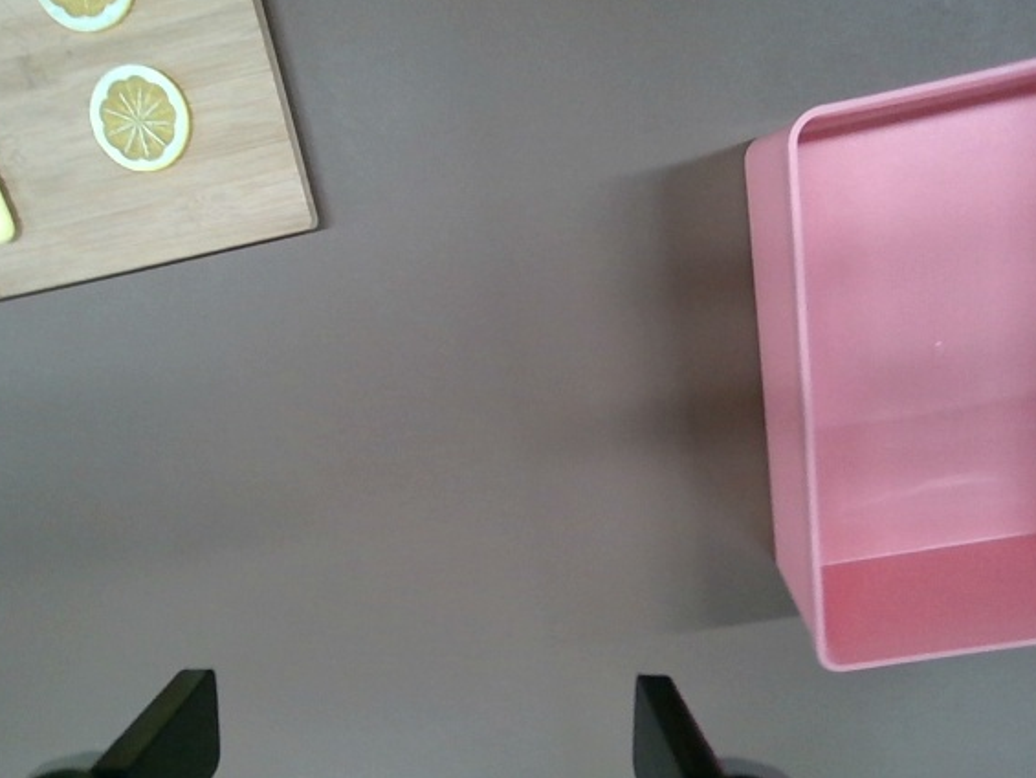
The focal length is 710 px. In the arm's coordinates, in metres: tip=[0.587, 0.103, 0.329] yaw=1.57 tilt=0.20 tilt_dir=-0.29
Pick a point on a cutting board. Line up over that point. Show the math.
Cutting board: at (94, 217)
Where the gripper would land: (486, 368)
Error right in the picture: about -0.245 m
Error up in the picture: about 0.102 m
Picture right, in the arm's axes = (cos(yaw), sin(yaw)) = (cos(1.57), sin(1.57)) = (0.001, 1.000)
Picture up, in the arm's axes = (-sin(yaw), cos(yaw)) = (-1.000, 0.001)
Move = error right * picture right + error up * picture up = -0.245 * (0.001, 1.000) + 0.102 * (-1.000, 0.001) = (-0.102, -0.245) m
New position = tip + move = (0.587, 0.103) + (-0.102, -0.245) = (0.485, -0.142) m
Distance to move = sqrt((-0.102)^2 + (-0.245)^2) = 0.265 m
Lined up to begin with (within 0.02 m)? 0.265 >= 0.02, so no
